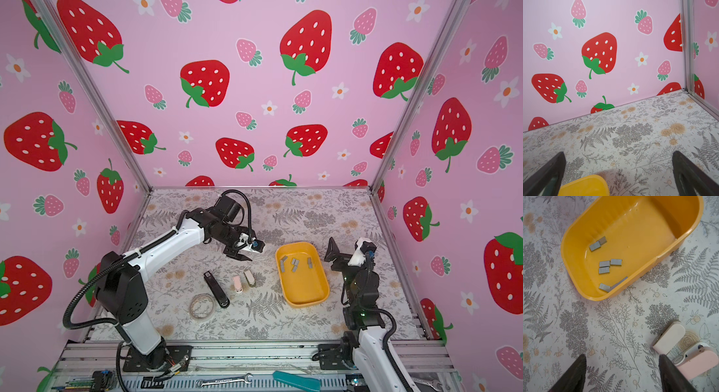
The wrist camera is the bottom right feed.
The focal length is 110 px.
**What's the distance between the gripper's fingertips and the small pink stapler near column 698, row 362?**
About 0.147 meters

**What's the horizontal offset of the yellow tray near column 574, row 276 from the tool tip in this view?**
Left 0.094 meters

